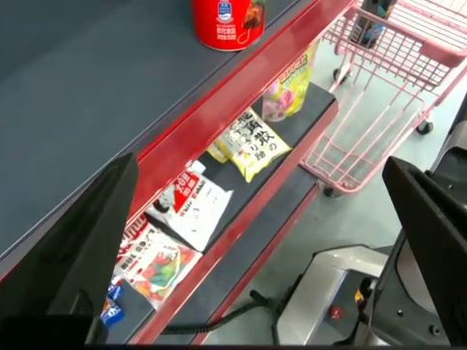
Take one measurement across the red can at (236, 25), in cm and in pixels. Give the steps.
True size ≈ 5.9 cm
Opposite edges: (195, 25), (264, 25)
Size in the image = 264 - 195 = 69 px
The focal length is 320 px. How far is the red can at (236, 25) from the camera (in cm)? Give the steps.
Depth = focal length · true size / size in the image = 320 · 5.9 / 69 = 27.4 cm
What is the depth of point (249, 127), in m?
0.724
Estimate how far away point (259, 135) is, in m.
0.717
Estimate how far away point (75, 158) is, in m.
0.230
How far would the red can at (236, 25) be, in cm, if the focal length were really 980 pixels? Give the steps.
Depth = focal length · true size / size in the image = 980 · 5.9 / 69 = 83.8 cm
